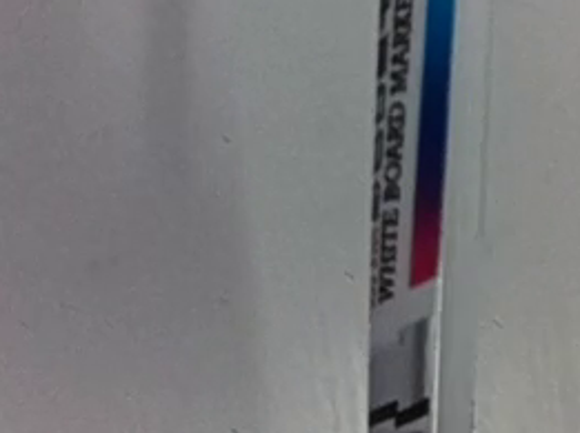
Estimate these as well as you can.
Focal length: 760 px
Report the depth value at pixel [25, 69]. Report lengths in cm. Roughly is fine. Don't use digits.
Eighteen centimetres
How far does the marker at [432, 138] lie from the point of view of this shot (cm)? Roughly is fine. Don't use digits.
Seven centimetres
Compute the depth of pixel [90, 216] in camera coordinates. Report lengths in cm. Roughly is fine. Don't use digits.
Nineteen centimetres
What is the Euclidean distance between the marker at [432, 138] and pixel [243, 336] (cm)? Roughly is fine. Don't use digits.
Thirteen centimetres
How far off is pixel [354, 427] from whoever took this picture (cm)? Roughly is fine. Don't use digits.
Nineteen centimetres
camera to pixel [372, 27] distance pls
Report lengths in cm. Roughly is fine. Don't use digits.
Nineteen centimetres
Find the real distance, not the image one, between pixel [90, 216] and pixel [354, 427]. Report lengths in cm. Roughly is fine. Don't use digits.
Nine centimetres
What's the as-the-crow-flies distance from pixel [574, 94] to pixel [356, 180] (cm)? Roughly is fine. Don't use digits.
Seven centimetres
